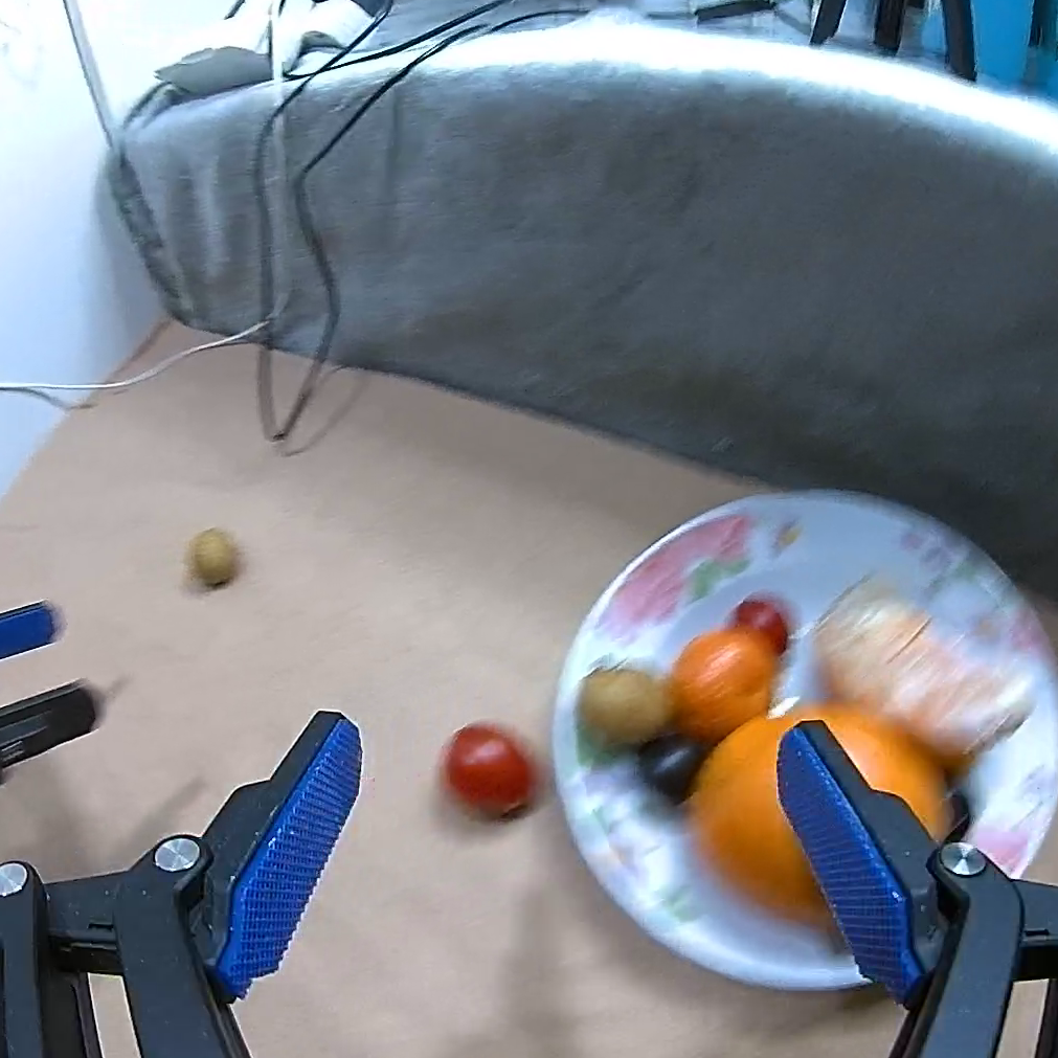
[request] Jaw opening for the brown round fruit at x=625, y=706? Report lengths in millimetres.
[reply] 30
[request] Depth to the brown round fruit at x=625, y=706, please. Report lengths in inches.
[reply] 7.5
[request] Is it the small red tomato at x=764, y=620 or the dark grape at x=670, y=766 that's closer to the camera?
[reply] dark grape
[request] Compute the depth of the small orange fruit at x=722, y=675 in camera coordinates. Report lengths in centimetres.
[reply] 19.9
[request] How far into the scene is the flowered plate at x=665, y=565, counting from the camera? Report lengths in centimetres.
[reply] 23.9
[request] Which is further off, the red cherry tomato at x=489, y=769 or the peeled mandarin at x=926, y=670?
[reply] red cherry tomato
